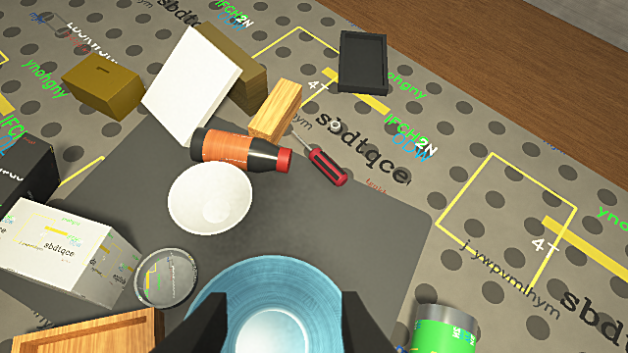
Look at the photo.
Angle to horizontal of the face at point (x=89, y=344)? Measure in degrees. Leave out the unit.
0
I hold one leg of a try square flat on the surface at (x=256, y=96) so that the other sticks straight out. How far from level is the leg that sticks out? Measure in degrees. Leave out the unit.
0
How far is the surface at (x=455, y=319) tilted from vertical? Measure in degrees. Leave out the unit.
88
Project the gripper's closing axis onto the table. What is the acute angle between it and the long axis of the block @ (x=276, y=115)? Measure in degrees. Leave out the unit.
66
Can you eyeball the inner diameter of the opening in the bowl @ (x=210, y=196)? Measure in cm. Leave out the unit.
8.3
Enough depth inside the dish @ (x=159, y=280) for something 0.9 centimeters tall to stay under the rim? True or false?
true
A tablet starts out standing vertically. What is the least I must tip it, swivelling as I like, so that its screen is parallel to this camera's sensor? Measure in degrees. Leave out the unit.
59
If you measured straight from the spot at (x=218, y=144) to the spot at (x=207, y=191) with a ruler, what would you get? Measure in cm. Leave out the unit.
5.6
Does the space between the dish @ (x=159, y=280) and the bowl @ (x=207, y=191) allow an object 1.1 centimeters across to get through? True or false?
true
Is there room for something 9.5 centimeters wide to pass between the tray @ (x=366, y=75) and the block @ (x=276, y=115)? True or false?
false
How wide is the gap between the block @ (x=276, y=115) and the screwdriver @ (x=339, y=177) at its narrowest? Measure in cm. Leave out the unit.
1.1
